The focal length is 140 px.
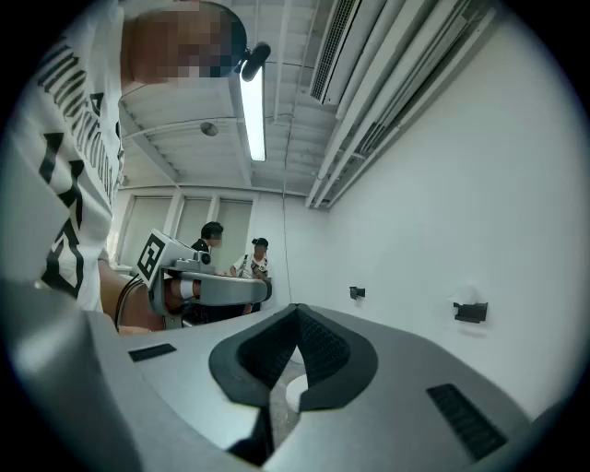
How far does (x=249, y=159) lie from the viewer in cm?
210.0

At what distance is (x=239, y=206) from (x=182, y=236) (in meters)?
1.503

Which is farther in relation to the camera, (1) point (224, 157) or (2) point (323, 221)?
(2) point (323, 221)

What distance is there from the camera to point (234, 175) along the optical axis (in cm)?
264.6

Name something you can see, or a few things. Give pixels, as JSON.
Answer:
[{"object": "holder", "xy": [470, 312]}]

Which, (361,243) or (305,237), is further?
(305,237)

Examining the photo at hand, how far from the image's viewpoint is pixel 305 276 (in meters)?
2.562

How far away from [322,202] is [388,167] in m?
1.724

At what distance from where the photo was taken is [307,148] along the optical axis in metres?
1.876

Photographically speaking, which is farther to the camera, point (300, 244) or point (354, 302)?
point (300, 244)

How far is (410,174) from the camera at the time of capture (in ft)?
3.063

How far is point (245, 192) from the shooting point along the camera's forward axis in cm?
283.2

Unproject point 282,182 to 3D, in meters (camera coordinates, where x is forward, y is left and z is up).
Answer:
(2.770, 0.295, 1.092)

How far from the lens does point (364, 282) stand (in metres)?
1.474

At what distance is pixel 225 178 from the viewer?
264.6 cm

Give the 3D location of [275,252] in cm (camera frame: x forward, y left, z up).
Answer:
(262.8, 41.3, -31.9)

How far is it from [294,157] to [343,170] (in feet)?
2.852

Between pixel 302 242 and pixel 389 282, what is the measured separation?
1817 millimetres
